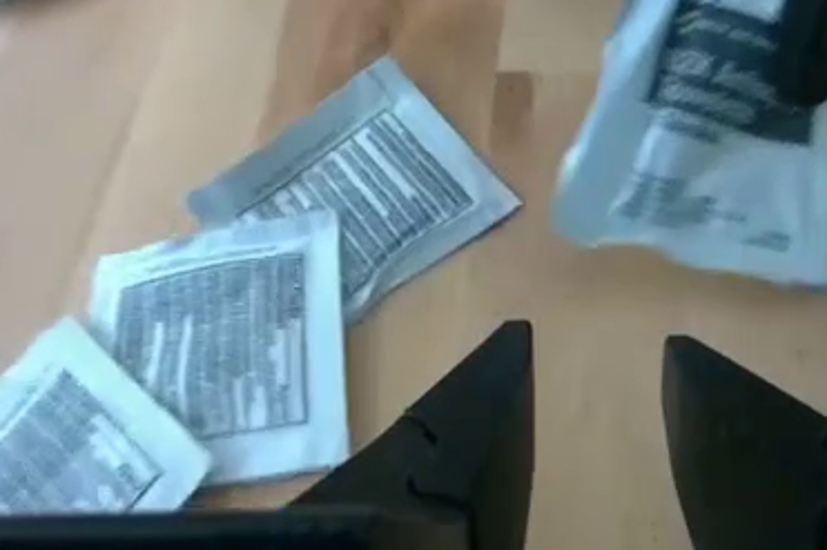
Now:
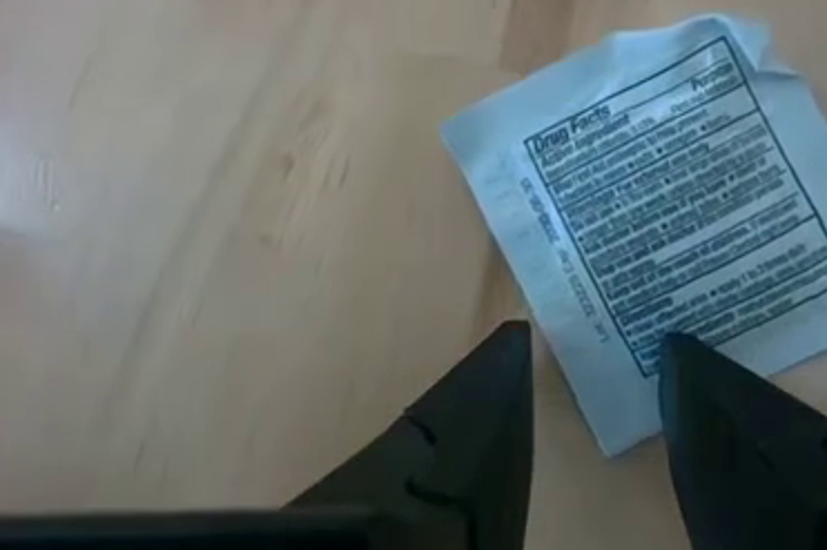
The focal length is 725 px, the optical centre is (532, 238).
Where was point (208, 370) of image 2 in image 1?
out of view
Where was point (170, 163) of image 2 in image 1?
out of view
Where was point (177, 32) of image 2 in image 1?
out of view
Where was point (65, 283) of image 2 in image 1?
out of view
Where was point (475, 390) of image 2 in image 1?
on the gripper
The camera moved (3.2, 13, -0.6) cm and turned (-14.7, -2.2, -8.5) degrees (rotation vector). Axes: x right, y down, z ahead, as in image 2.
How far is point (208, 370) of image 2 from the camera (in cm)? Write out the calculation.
Same point in image 1: out of view, so can't triangulate
Depth by eye ≈ 11.7 cm
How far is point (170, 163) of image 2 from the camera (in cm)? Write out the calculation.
Same point in image 1: out of view, so can't triangulate
Depth by eye ≈ 12.4 cm
